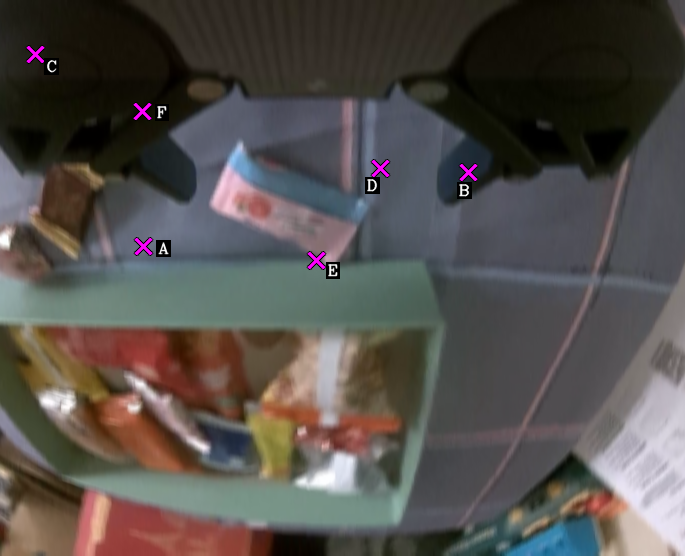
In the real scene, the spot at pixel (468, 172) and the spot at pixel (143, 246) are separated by 18.8 centimetres, point to point.
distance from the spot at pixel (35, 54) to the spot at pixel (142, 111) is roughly 2.8 centimetres
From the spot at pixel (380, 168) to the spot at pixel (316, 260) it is 6.2 centimetres.
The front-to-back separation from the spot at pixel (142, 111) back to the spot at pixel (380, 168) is 11.9 centimetres.
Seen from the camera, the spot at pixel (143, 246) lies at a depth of 20.7 centimetres.
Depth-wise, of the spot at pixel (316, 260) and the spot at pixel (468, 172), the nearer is the spot at pixel (468, 172).
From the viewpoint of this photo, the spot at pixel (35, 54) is 3.8 centimetres away.
